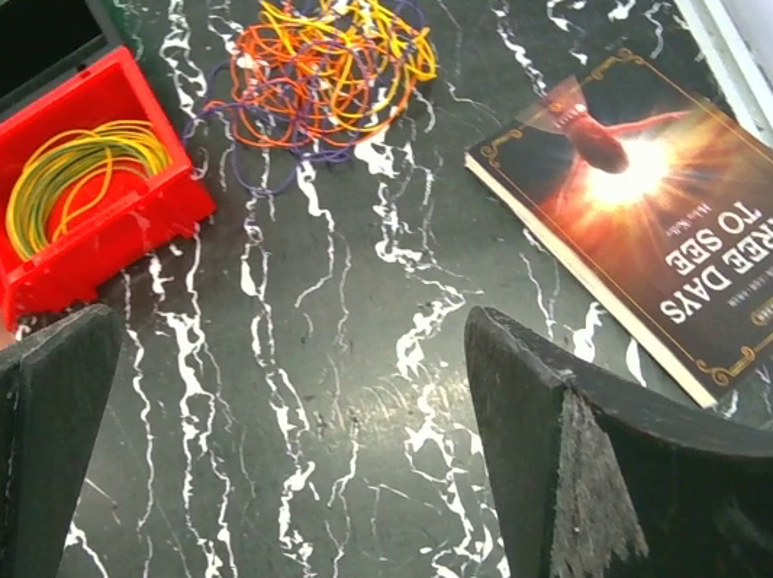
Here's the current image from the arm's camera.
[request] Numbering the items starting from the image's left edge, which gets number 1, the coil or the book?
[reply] The coil
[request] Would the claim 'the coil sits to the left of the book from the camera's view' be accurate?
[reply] Yes
